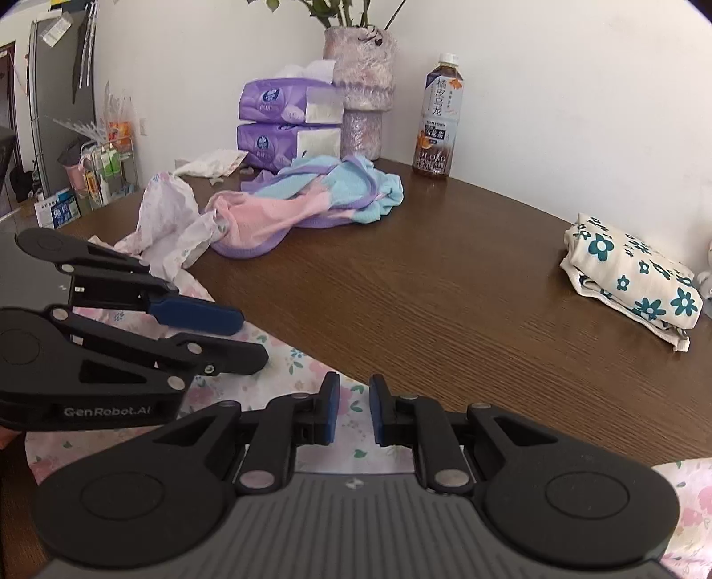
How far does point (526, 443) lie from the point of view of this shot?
6.9 cm.
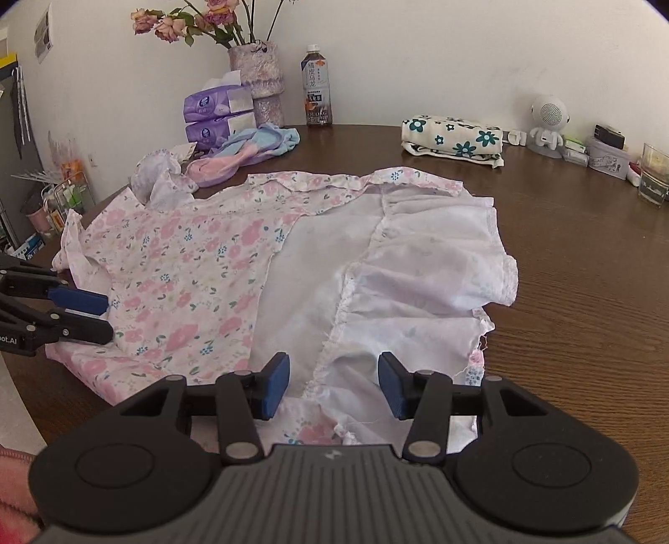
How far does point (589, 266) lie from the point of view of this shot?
22.6 cm.
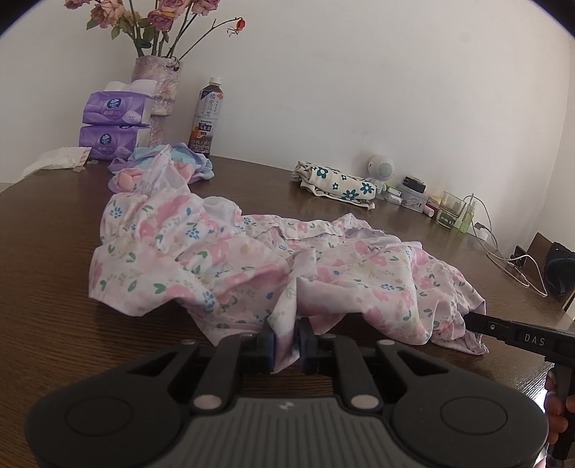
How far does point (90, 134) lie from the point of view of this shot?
37.1 cm.
